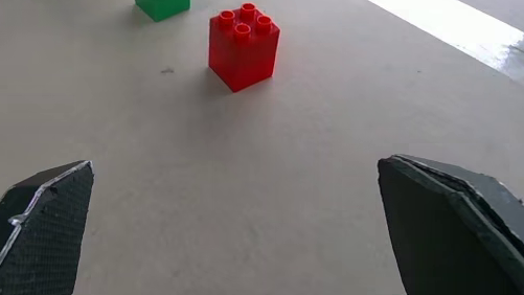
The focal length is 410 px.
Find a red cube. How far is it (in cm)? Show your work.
Location: (244, 47)
Edges: (244, 3), (244, 88)
Size in pixels = 88 - 3 = 85 px
Real size ≈ 4.7 cm
Depth = focal length · real size / size in pixels = 410 · 4.7 / 85 = 22.7 cm
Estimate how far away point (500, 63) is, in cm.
24.6
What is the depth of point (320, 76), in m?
0.241
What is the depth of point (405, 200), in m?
0.086
